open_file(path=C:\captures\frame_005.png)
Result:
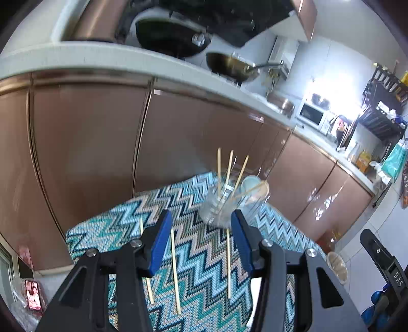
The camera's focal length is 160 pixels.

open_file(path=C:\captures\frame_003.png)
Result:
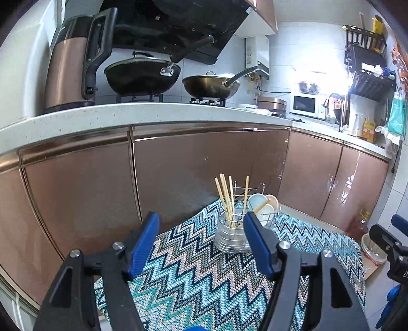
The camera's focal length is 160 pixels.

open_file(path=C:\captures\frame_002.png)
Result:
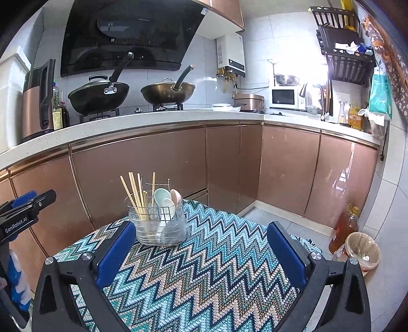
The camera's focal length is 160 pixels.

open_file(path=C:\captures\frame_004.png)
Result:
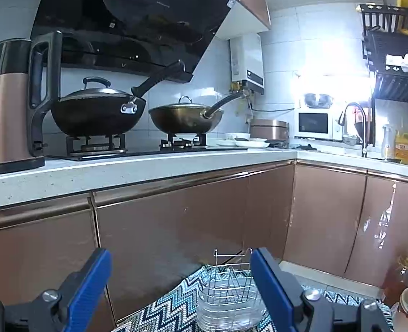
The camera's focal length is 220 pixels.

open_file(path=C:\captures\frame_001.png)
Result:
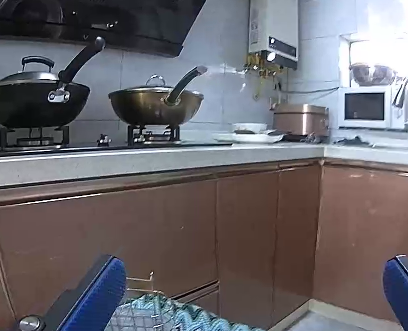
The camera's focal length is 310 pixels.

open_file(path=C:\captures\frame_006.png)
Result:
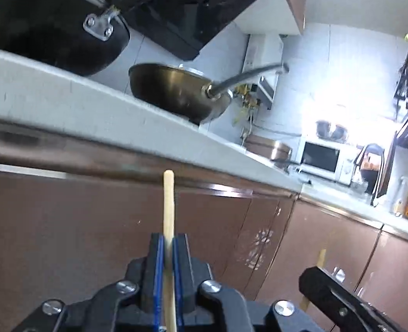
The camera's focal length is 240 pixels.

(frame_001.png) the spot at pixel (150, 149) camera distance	706 mm
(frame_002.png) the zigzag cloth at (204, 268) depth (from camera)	319 mm
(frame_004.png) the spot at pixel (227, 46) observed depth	1602 mm
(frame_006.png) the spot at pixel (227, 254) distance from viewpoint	526 mm
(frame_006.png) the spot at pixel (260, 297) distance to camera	1046 mm
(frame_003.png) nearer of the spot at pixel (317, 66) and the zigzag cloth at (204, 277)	the zigzag cloth at (204, 277)
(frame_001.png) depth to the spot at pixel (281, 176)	1027 mm
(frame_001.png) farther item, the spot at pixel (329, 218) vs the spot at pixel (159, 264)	the spot at pixel (329, 218)
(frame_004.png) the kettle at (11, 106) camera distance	270 mm
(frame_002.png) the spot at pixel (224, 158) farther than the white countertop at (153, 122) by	340 mm
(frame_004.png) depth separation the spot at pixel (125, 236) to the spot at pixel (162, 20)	334 mm
